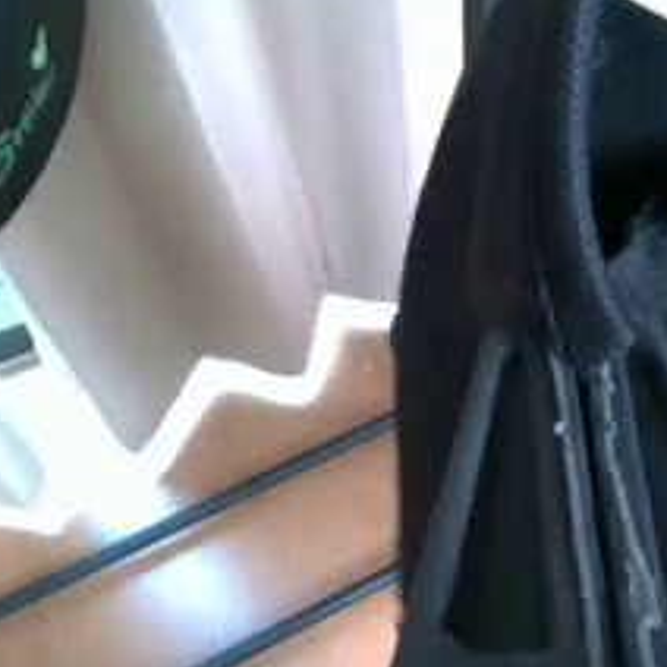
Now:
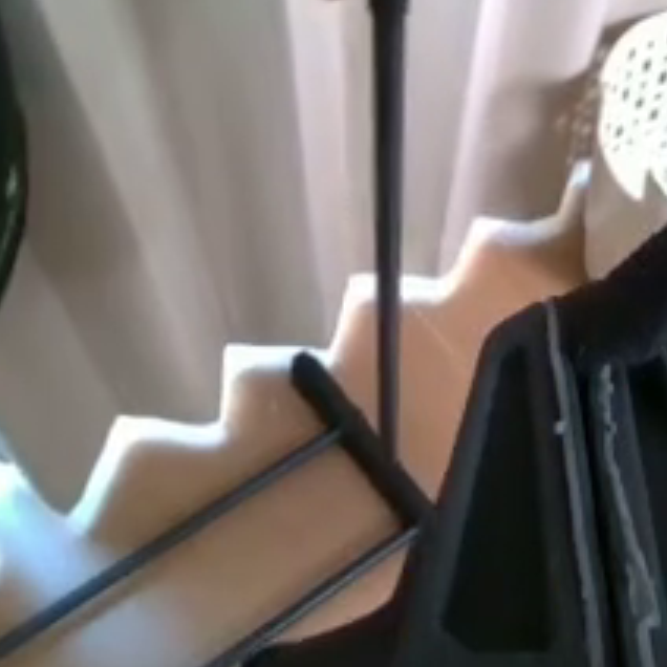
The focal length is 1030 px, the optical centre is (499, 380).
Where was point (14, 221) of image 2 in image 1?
[45, 101]
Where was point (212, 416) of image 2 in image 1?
[300, 369]
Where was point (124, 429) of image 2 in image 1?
[206, 372]
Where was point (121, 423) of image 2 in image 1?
[203, 365]
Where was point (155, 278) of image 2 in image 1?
[236, 204]
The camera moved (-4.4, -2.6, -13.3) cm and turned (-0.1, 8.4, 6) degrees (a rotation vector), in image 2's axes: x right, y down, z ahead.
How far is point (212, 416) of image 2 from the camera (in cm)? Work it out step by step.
Same point in image 1: (300, 369)
Lens distortion: small
With the camera's turn undone = (300, 369) rotated by (0.1, -8.4, -6) degrees = (138, 397)
Disparity in x = 138 - 212 = -74 px
Pixels from centre = 138 - 499 = -361 px
Depth = (focal length * move right - pixels from centre * move ahead) / disparity = (1030 * (-4.4) - (-361) * (-13.3)) / (-74) = (-4532 - 4801.3) / (-74) = -9333.3 / (-74) = 126.1 cm
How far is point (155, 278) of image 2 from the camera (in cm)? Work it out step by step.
Same point in image 1: (236, 204)
Lens distortion: small
With the camera's turn undone = (236, 204) rotated by (0.1, -8.4, -6) degrees = (49, 231)
Disparity in x = 49 - 155 = -106 px
Pixels from centre = 49 - 499 = -450 px
Depth = (focal length * move right - pixels from centre * move ahead) / disparity = (1030 * (-4.4) - (-450) * (-13.3)) / (-106) = (-4532 - 5985) / (-106) = -10517 / (-106) = 99.2 cm
